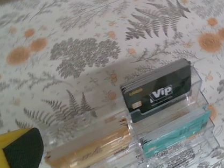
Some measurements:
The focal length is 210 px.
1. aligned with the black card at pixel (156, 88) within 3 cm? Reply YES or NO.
NO
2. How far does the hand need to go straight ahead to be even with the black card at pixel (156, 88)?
It's 136 mm.
